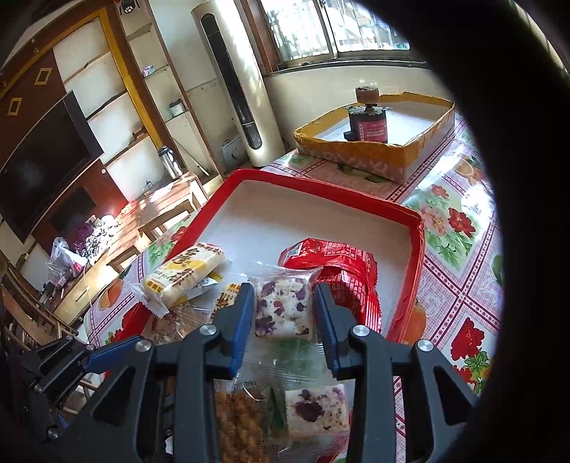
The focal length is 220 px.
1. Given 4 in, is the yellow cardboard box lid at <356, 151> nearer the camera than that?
no
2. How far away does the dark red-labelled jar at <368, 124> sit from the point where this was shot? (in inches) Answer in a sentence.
Along the camera's viewing axis, the dark red-labelled jar at <368, 124> is 10.3 in out.
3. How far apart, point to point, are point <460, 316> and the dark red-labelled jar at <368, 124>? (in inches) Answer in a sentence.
The distance of point <460, 316> from the dark red-labelled jar at <368, 124> is about 10.3 in.
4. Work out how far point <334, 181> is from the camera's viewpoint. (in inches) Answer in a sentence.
From where the picture was taken, point <334, 181> is about 10.2 in away.
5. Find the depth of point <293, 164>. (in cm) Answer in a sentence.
Point <293, 164> has a depth from the camera of 31.1 cm.
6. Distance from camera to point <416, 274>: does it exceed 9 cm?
yes
